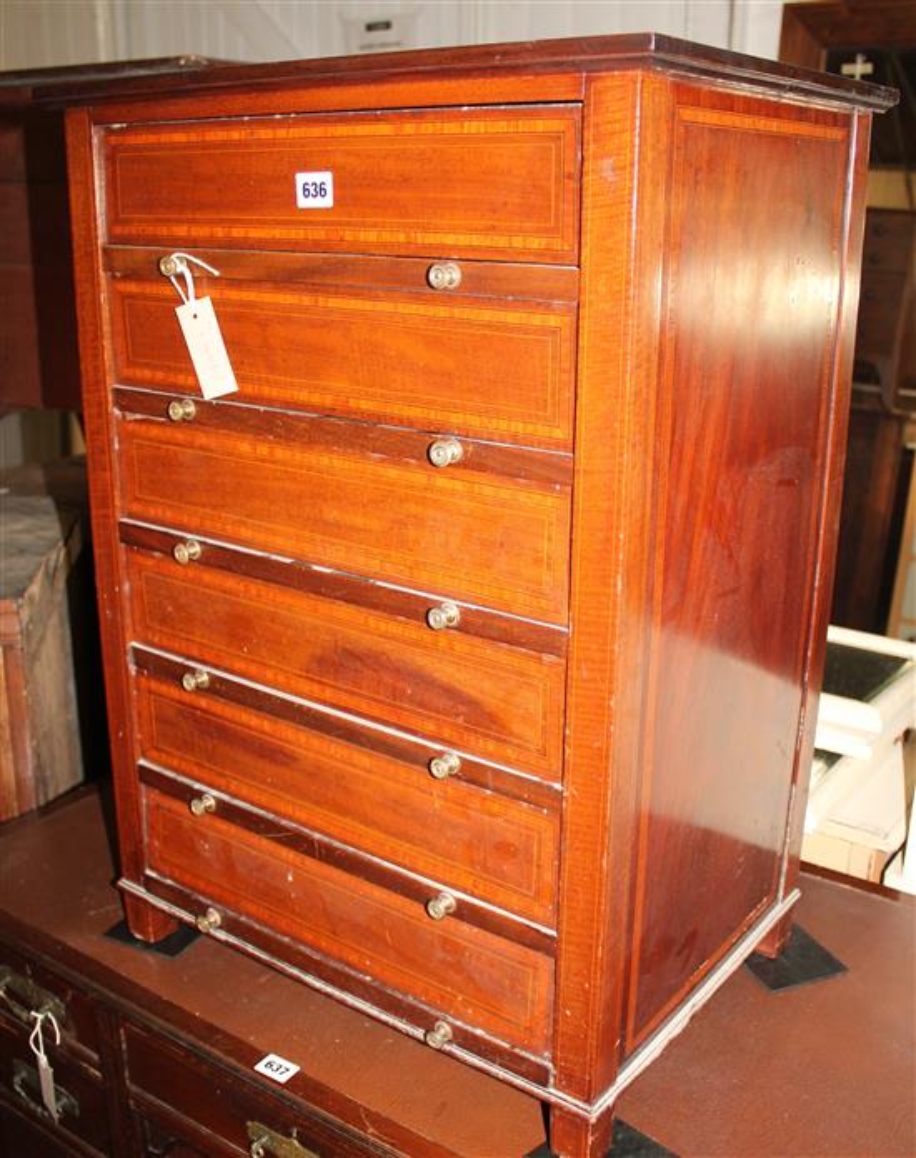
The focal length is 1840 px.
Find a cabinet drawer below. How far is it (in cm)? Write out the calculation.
Pixel: (360, 925)
Opposite edges: (147, 825), (550, 1015)
Span in the image = √((550 − 147)² + (1015 − 825)²) = 446 px
Actual span ≈ 37.1 cm
Depth = focal length × actual span ÷ span in the image = 1840 × 37.1 ÷ 446 = 153.1 cm
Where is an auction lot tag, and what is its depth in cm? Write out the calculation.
Pixel: (207, 347)
Opposite edges: (192, 299), (222, 395)
Span in the image = √((222 − 192)² + (395 − 299)²) = 101 px
Actual span ≈ 8.2 cm
Depth = focal length × actual span ÷ span in the image = 1840 × 8.2 ÷ 101 = 149.4 cm
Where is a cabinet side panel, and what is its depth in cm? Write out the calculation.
Pixel: (733, 520)
Opposite edges: (640, 1040), (766, 107)
Span in the image = √((766 − 640)² + (1040 − 107)²) = 941 px
Actual span ≈ 73.8 cm
Depth = focal length × actual span ÷ span in the image = 1840 × 73.8 ÷ 941 = 144.3 cm
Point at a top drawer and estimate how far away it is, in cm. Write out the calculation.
Pixel: (372, 182)
Opposite edges: (105, 185), (575, 182)
Span in the image = √((575 − 105)² + (185 − 182)²) = 470 px
Actual span ≈ 34.4 cm
Depth = focal length × actual span ÷ span in the image = 1840 × 34.4 ÷ 470 = 134.7 cm
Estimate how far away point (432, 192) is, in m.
1.313
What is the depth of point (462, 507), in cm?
136.8
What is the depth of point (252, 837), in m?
1.595
